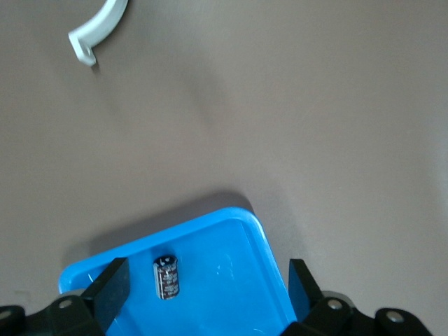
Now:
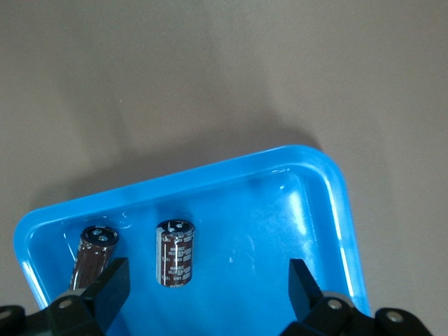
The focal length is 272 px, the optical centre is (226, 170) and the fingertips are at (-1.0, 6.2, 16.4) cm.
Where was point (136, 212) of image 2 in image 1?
[137, 255]
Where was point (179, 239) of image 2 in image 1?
[168, 269]
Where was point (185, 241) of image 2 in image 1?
[172, 270]
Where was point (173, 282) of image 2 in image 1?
[168, 296]
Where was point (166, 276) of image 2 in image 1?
[163, 293]
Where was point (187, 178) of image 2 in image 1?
[169, 234]
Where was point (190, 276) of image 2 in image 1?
[178, 290]
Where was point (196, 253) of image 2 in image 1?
[180, 275]
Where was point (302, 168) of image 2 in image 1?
[239, 219]
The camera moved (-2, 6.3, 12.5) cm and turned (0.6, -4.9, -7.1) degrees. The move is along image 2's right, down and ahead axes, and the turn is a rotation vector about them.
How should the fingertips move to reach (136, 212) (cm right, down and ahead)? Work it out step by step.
Same point in image 1: (137, 255)
Lens distortion: small
With the camera's turn undone = (137, 255) rotated by (-0.6, 4.9, 7.1) degrees = (152, 246)
Shift in y = 246 - 212 = 34 px
Pixels from centre = 246 - 170 = 76 px
Depth = (focal length × move down - pixels from centre × move ahead) / shift = (272 × 6.3 - 76 × 12.5) / 34 = (1713.6 - 950) / 34 = 763.6 / 34 = 22.5 cm
Right of the camera = (x - centre x) × depth / focal length = (136 - 226) × 22.5 / 272 = -7.4 cm
Down from the camera = (y - centre y) × depth / focal length = (212 - 170) × 22.5 / 272 = 3.5 cm
From the fingertips = (right, down, depth) - fingertips = (-7.4, 3.5, 22.5) - (-1.0, 6.2, 16.4) = (-6.4, -2.7, 6.1) cm
Between the fingers? no
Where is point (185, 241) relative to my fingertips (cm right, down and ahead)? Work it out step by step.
Same point in image 1: (172, 270)
Lens distortion: small
With the camera's turn undone = (172, 270) rotated by (-0.6, 4.9, 7.1) degrees = (184, 266)
Shift in y = 266 - 241 = 25 px
Pixels from centre = 266 - 170 = 96 px
Depth = (focal length × move down - pixels from centre × move ahead) / shift = (272 × 6.3 - 96 × 12.5) / 25 = (1713.6 - 1200) / 25 = 513.6 / 25 = 20.5 cm
Right of the camera = (x - centre x) × depth / focal length = (185 - 226) × 20.5 / 272 = -3.1 cm
Down from the camera = (y - centre y) × depth / focal length = (241 - 170) × 20.5 / 272 = 5.4 cm
From the fingertips = (right, down, depth) - fingertips = (-3.1, 5.4, 20.5) - (-1.0, 6.2, 16.4) = (-2.1, -0.8, 4.1) cm
Between the fingers? no
